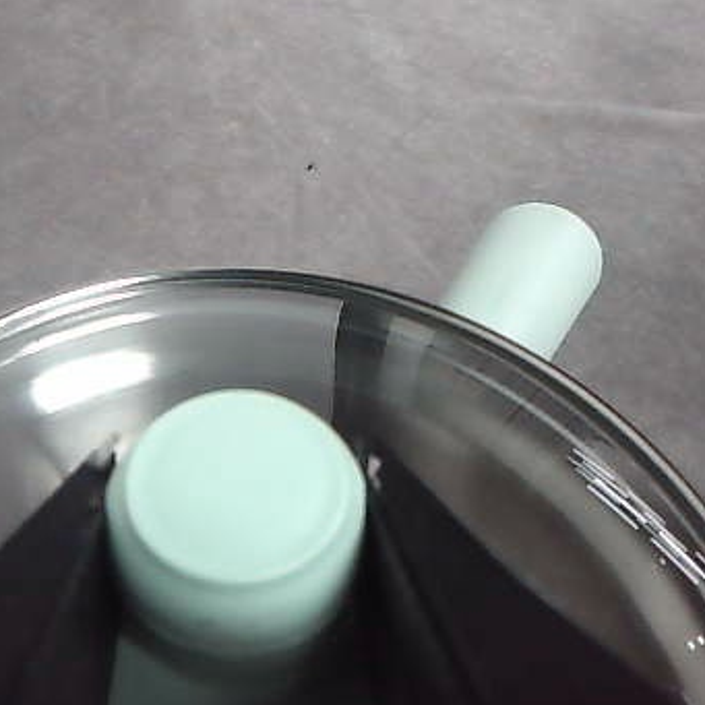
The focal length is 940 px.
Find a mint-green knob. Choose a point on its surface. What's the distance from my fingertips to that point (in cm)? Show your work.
Where the fingertips would meet: at (244, 474), depth ~ 12.3 cm
Mint-green knob: at (236, 495), depth ~ 10.7 cm
Ahead = object depth - fingertip depth = 10.7 - 12.3 = -1.6 cm
Right of the fingertips ~ -0.1 cm
Down from the fingertips ~ -0.2 cm
Distance = sqrt(ahead**2 + right**2 + down**2) = sqrt((-1.6)**2 + (-0.1)**2 + (-0.2)**2) = 1.6 cm
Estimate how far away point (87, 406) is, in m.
0.183
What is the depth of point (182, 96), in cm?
49.8
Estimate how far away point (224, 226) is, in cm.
42.2
